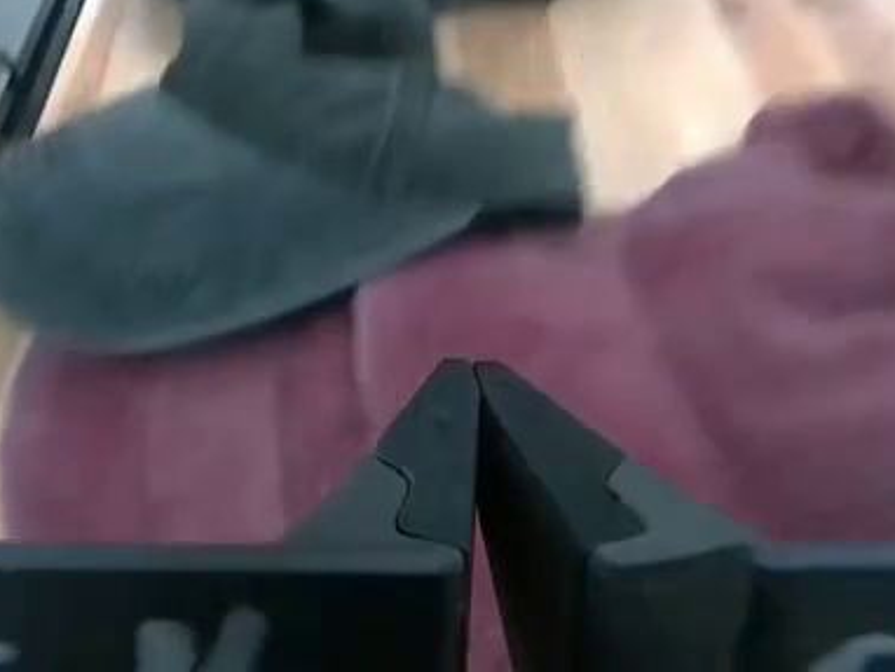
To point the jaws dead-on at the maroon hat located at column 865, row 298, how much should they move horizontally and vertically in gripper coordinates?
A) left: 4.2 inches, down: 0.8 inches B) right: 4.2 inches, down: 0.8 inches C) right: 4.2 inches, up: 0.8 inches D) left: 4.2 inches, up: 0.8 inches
B) right: 4.2 inches, down: 0.8 inches

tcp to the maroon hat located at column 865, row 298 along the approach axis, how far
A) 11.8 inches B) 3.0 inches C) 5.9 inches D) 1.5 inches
B) 3.0 inches

